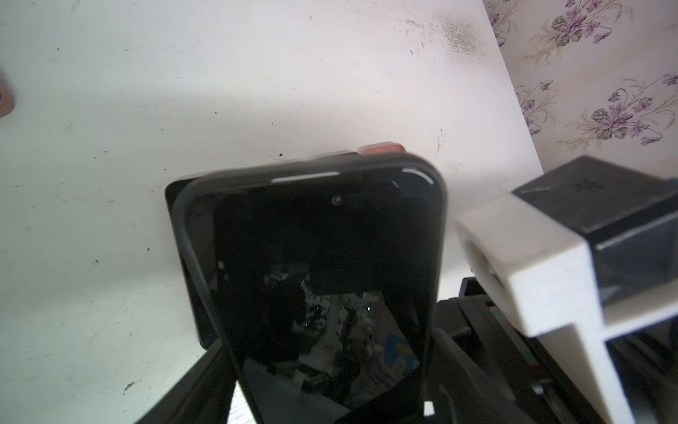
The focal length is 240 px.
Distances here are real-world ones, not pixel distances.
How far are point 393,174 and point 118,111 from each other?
279 millimetres

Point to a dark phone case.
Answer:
(194, 239)

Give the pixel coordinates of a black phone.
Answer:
(322,257)

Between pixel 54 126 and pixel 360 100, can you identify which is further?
pixel 360 100

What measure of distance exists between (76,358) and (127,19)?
11.62 inches

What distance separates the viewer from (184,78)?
25.4 cm

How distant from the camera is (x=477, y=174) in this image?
421 mm

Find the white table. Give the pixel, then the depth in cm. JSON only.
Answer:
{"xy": [257, 92], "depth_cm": 28.4}

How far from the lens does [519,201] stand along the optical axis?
3.55 inches

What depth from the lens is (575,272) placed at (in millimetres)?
69

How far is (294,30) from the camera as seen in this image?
1.074ft

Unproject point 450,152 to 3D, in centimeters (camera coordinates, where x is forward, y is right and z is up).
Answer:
(40.3, 19.5, 8.9)

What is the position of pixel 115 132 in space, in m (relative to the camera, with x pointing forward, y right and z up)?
(0.218, -0.201, 0.066)

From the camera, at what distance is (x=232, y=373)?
87 millimetres

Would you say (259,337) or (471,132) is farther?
(471,132)

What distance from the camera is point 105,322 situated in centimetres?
18.8

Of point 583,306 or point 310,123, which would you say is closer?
point 583,306

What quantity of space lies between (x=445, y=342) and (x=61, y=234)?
10.95 inches

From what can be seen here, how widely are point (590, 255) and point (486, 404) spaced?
4.9 cm

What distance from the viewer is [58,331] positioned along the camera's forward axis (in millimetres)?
176
